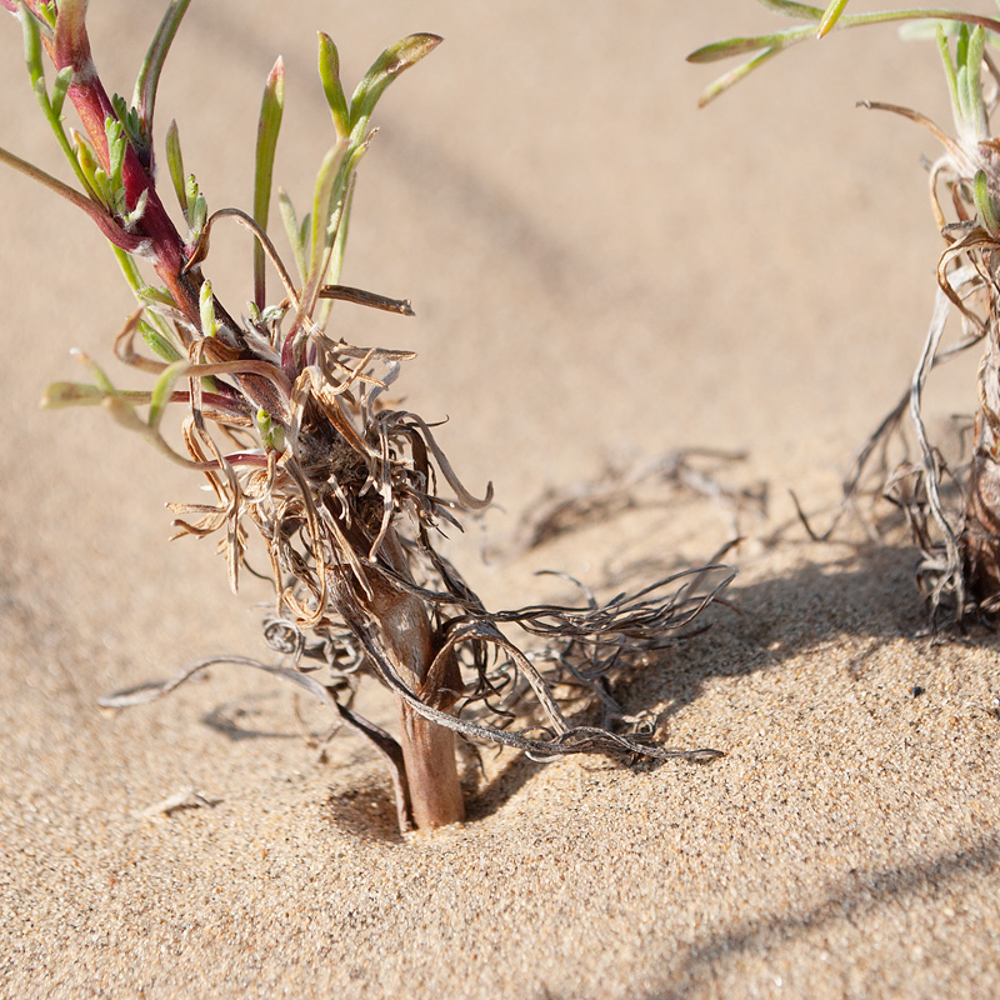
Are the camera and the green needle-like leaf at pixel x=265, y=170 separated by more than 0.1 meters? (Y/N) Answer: Y
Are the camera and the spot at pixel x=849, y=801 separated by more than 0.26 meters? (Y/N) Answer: N
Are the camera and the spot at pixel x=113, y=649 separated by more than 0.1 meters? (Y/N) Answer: Y
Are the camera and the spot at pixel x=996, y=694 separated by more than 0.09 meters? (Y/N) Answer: Y
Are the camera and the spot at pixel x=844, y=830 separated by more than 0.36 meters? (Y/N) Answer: N
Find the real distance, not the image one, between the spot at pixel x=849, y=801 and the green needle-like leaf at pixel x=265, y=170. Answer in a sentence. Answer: The spot at pixel x=849, y=801 and the green needle-like leaf at pixel x=265, y=170 are 4.6 inches apart.
